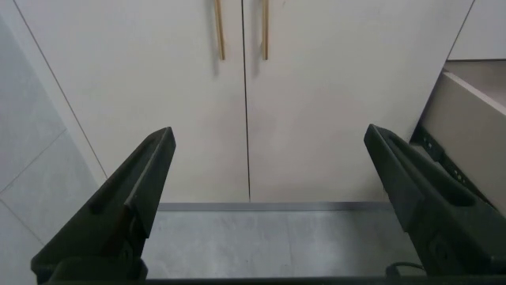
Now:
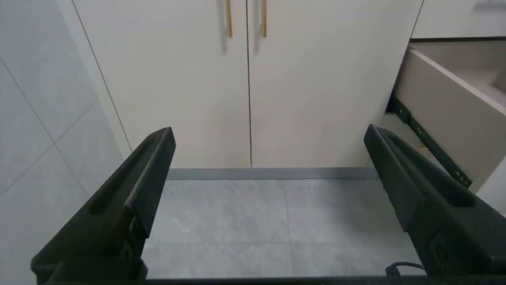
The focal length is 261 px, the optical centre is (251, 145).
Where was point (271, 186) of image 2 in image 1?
[272, 220]
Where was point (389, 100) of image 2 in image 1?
[416, 127]
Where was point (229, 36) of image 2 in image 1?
[222, 59]
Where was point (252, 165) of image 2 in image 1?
[251, 200]
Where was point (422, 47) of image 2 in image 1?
[457, 68]
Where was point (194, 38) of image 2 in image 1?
[178, 60]
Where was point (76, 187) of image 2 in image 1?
[32, 243]
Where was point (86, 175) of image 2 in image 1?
[48, 224]
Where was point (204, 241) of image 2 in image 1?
out of view
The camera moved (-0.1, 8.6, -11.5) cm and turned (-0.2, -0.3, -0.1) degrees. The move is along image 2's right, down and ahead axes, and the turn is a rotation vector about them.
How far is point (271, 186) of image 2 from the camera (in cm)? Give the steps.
In image 1: (272, 220)
Lens distortion: small
With the camera's turn undone = (272, 220) rotated by (0.2, 0.3, 0.1) degrees = (273, 219)
Disparity in y = 219 − 186 = 33 px
Pixels from centre = 219 − 145 = 74 px
Depth = (focal length × move down − pixels from centre × move ahead) / disparity = (261 × 8.6 − 74 × (-11.5)) / 33 = (2244.6 − (-851)) / 33 = 3095.6 / 33 = 93.8 cm
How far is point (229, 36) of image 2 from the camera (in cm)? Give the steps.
In image 1: (222, 59)
Lens distortion: small
With the camera's turn undone = (222, 59) rotated by (0.2, 0.3, 0.1) degrees = (224, 58)
Disparity in y = 58 − 36 = 22 px
Pixels from centre = 58 − 145 = -87 px
Depth = (focal length × move down − pixels from centre × move ahead) / disparity = (261 × 8.6 − (-87) × (-11.5)) / 22 = (2244.6 − 1000.5) / 22 = 1244.1 / 22 = 56.5 cm
